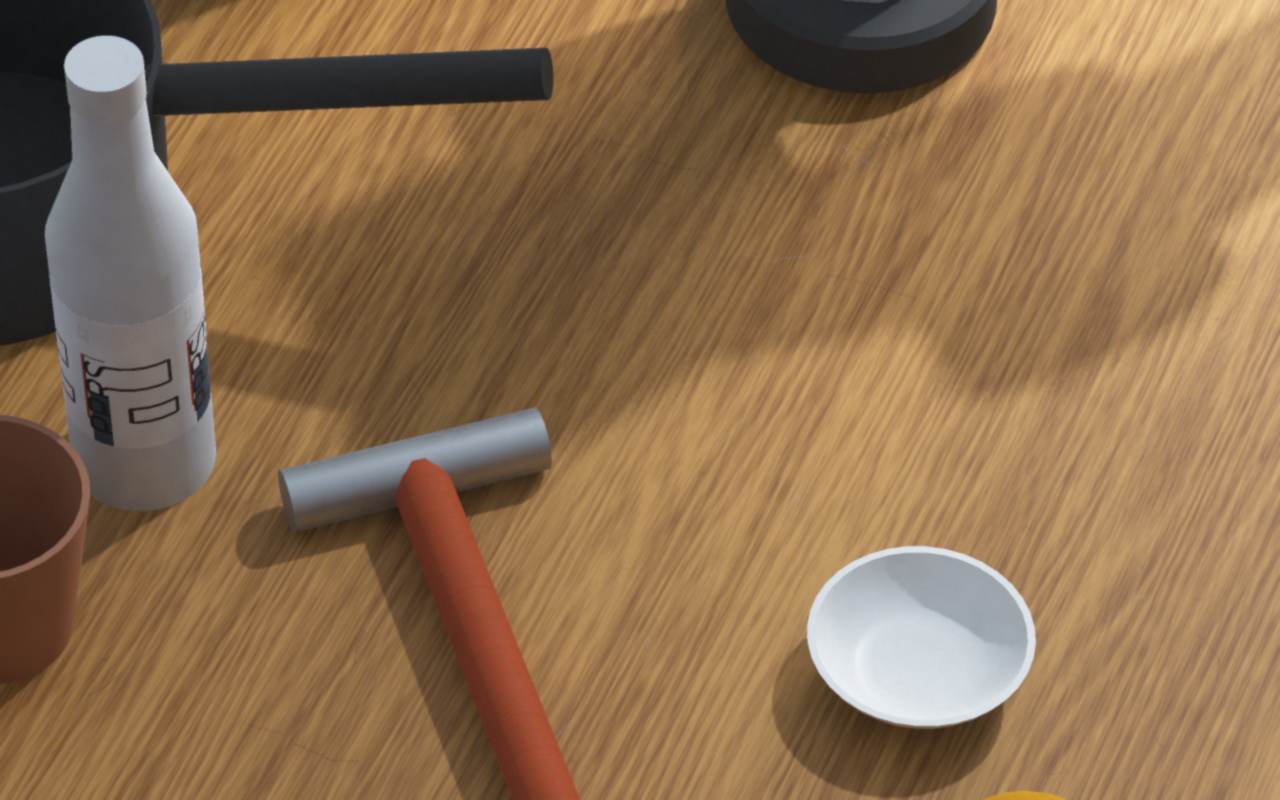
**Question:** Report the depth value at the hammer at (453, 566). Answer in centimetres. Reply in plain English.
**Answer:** The picture puts the hammer at (453, 566) at a depth of 195 centimetres.

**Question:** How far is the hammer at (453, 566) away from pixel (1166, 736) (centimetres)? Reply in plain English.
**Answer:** The estimated distance from pixel (1166, 736) to the hammer at (453, 566) is 29 centimetres.

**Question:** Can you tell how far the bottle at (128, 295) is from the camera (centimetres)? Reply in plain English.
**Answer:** The bottle at (128, 295) is at a depth of 190 centimetres.

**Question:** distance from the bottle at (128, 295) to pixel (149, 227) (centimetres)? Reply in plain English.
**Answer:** In the real scene, the bottle at (128, 295) and pixel (149, 227) are separated by 3 centimetres, point to point.

